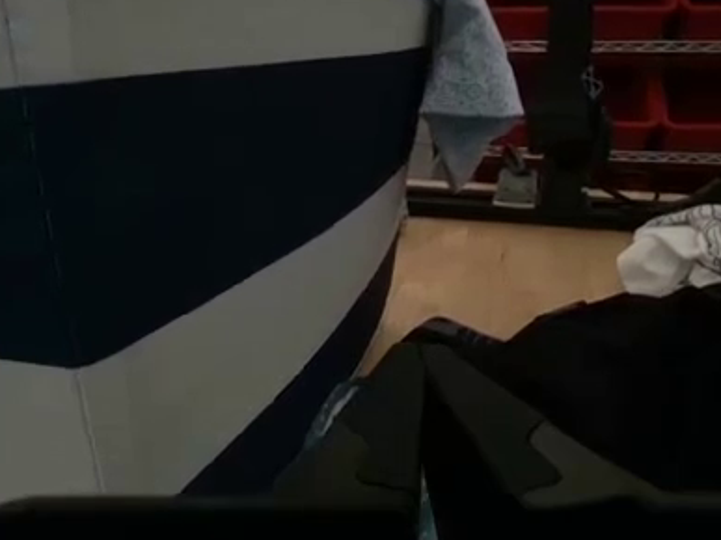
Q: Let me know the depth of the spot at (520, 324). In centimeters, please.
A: 49
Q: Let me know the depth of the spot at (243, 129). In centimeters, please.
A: 17
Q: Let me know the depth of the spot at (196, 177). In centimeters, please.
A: 16
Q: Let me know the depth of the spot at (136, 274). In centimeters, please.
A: 15
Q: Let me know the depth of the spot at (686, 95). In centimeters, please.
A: 194
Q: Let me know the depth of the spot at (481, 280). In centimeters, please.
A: 57
